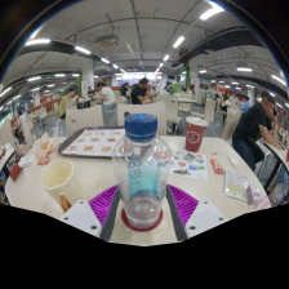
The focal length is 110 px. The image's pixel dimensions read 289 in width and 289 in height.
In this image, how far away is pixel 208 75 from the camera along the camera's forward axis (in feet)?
18.61

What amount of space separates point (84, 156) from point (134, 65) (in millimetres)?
7900

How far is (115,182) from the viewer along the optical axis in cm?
29.4

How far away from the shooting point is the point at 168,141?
50.9 centimetres

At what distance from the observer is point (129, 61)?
595.8 centimetres

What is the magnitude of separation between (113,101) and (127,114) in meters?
2.13

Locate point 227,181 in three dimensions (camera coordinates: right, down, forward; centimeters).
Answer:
(26.1, 11.8, 26.9)

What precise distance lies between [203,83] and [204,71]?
0.91m

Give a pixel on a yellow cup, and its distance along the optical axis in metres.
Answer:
(58, 177), 0.202 metres

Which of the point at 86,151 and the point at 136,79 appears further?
the point at 136,79

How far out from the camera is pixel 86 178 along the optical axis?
0.30 m

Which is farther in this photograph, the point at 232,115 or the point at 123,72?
the point at 123,72

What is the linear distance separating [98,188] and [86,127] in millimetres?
652

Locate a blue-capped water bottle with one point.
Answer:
[141, 174]

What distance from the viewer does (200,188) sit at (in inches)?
10.52

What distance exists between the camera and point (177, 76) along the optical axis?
6.51 meters

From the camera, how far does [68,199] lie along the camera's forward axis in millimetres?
156

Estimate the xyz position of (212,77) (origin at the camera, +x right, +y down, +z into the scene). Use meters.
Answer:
(4.628, -4.543, 5.700)

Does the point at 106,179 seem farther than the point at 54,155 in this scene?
No
